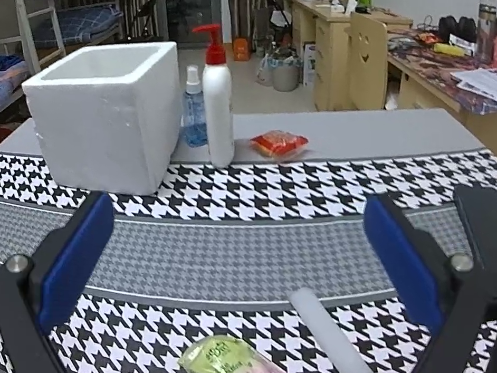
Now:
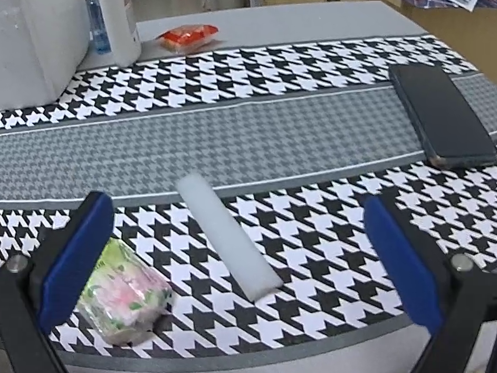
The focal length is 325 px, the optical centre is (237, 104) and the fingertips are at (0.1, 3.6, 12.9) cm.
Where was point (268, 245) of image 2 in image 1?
[361, 345]
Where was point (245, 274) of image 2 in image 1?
[345, 367]
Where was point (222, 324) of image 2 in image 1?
out of view
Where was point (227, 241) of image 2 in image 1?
[331, 342]
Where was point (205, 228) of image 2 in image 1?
[313, 331]
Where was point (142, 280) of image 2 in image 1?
out of view
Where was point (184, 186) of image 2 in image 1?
[296, 297]
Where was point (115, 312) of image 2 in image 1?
out of view
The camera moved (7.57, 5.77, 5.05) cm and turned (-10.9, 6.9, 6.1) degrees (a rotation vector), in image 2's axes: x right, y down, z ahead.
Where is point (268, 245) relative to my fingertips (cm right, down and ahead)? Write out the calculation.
In image 1: (361, 345)
Lens distortion: too large to triangulate
Estimated depth ≈ 19.6 cm
Right of the camera ≈ 2.0 cm
Down from the camera ≈ 9.1 cm
Offset = (right, down, depth) - fingertips = (2.0, 9.1, 19.6) - (0.1, 3.6, 12.9) = (1.9, 5.5, 6.7) cm
Between the fingers? no
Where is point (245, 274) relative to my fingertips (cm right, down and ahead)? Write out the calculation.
In image 1: (345, 367)
Lens distortion: too large to triangulate
Estimated depth ≈ 17.2 cm
Right of the camera ≈ 0.4 cm
Down from the camera ≈ 10.0 cm
Offset = (right, down, depth) - fingertips = (0.4, 10.0, 17.2) - (0.1, 3.6, 12.9) = (0.3, 6.4, 4.3) cm
Between the fingers? no
